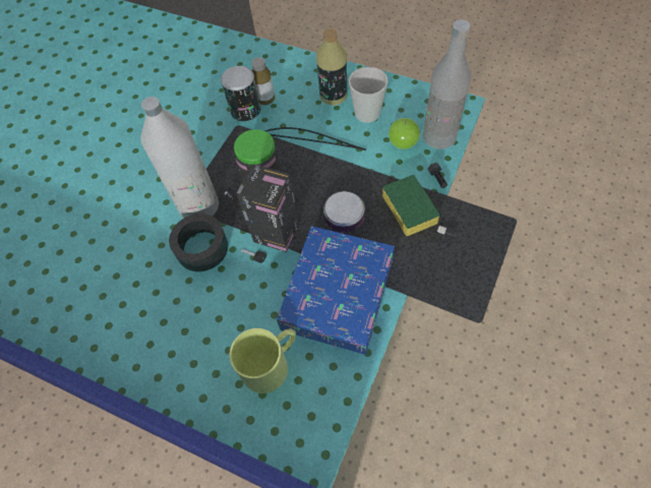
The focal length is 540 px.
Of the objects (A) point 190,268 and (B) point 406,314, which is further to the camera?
(B) point 406,314

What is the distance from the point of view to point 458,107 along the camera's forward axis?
1106mm

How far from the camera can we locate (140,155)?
4.115 ft

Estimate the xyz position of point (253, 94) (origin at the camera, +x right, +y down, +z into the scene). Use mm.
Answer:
(-163, -340, 1229)

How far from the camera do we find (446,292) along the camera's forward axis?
3.434 feet

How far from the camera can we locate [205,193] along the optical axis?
3.600 ft

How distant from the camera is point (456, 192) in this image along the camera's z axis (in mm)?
2119

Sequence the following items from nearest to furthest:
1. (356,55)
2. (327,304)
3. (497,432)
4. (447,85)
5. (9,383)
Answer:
(327,304)
(447,85)
(497,432)
(9,383)
(356,55)

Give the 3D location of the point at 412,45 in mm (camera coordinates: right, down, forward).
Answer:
(405, -926, 2527)

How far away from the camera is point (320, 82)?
1.251 meters

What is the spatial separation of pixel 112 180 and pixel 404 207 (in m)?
0.656

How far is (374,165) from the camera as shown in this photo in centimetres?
120.4

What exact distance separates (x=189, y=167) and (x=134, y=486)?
1.151 meters

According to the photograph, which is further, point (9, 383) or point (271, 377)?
point (9, 383)

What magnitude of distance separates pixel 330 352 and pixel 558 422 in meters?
1.053

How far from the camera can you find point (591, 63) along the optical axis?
7.908ft

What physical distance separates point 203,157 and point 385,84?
1.443 feet
